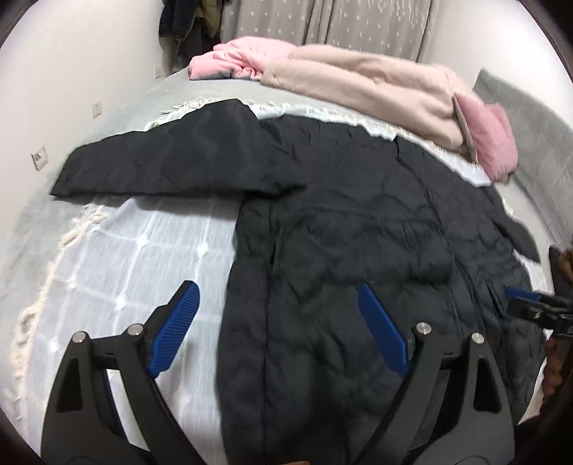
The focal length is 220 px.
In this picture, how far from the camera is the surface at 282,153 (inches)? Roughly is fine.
11 in.
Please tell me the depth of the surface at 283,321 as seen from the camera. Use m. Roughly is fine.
Maybe 0.17 m.
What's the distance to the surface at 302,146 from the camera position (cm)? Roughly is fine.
32 cm from the camera.
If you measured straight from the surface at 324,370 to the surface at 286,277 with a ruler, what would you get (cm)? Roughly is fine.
9 cm
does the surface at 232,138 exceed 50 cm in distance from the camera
no
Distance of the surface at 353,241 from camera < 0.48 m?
yes
